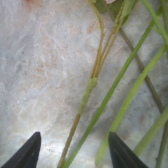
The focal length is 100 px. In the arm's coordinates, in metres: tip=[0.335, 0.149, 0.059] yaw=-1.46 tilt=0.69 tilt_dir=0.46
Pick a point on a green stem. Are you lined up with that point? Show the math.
Green stem: at (94, 120)
Where the gripper would land if lowered vertically: (85, 125)
Gap right in the picture ≈ 0.014 m
Gap up in the picture ≈ 0.009 m
Picture right, in the arm's axes = (cos(yaw), sin(yaw)) = (cos(-1.46), sin(-1.46)) = (0.111, -0.994)
Picture up, in the arm's axes = (-sin(yaw), cos(yaw)) = (0.994, 0.111)
Move = gap right × picture right + gap up × picture up = 0.014 × (0.111, -0.994) + 0.009 × (0.994, 0.111) = (0.010, -0.013) m
Target = tip + move = (0.335, 0.149) + (0.010, -0.013) = (0.345, 0.136) m
Length of the move = √(0.010² + (-0.013)²) = 0.016 m
Lined up (within 0.02 m)? 0.016 < 0.02, so yes
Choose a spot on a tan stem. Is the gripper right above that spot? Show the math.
Tan stem: at (71, 135)
Where the gripper would land if lowered vertically: (85, 125)
Gap right in the picture ≈ -0.021 m
Gap up in the picture ≈ -0.014 m
Picture right, in the arm's axes = (cos(yaw), sin(yaw)) = (cos(-1.46), sin(-1.46)) = (0.111, -0.994)
Picture up, in the arm's axes = (-sin(yaw), cos(yaw)) = (0.994, 0.111)
Move = gap right × picture right + gap up × picture up = -0.021 × (0.111, -0.994) + (-0.014) × (0.994, 0.111) = (-0.016, 0.019) m
Target = tip + move = (0.335, 0.149) + (-0.016, 0.019) = (0.319, 0.168) m
Length of the move = √((-0.016)² + 0.019²) = 0.025 m
Lined up (within 0.02 m)? 0.025 ≥ 0.02, so no
